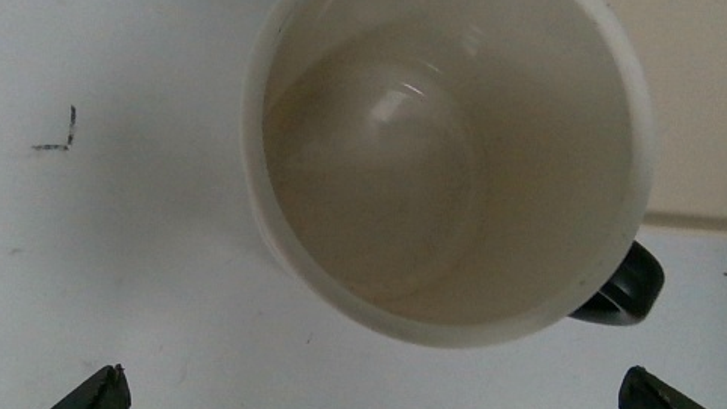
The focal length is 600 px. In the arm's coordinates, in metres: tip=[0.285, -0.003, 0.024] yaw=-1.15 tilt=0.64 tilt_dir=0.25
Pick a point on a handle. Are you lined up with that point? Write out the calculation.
Handle: pixel (625, 299)
Where the gripper would land if lowered vertically: (285, 338)
Offset right in the image ≈ 0.081 m
Offset up in the image ≈ 0.014 m
Image right, in the arm's axes = (cos(yaw), sin(yaw)) = (cos(-1.15), sin(-1.15)) = (0.408, -0.913)
Image up, in the arm's axes = (-sin(yaw), cos(yaw)) = (0.913, 0.408)
Move = offset right * image right + offset up * image up = 0.081 * (0.408, -0.913) + 0.014 * (0.913, 0.408) = (0.046, -0.068) m
New position = tip + move = (0.285, -0.003) + (0.046, -0.068) = (0.331, -0.071) m
Distance to move = sqrt(0.046^2 + (-0.068)^2) = 0.082 m
Lined up (within 0.02 m)? 0.082 >= 0.02, so no
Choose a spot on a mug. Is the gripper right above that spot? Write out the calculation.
Mug: pixel (450, 136)
Where the gripper would land if lowered vertically: (285, 338)
Offset right in the image ≈ 0.056 m
Offset up in the image ≈ 0.072 m
Image right, in the arm's axes = (cos(yaw), sin(yaw)) = (cos(-1.15), sin(-1.15)) = (0.408, -0.913)
Image up, in the arm's axes = (-sin(yaw), cos(yaw)) = (0.913, 0.408)
Move = offset right * image right + offset up * image up = 0.056 * (0.408, -0.913) + 0.072 * (0.913, 0.408) = (0.089, -0.022) m
New position = tip + move = (0.285, -0.003) + (0.089, -0.022) = (0.374, -0.025) m
Distance to move = sqrt(0.089^2 + (-0.022)^2) = 0.092 m
Lined up (within 0.02 m)? 0.092 >= 0.02, so no
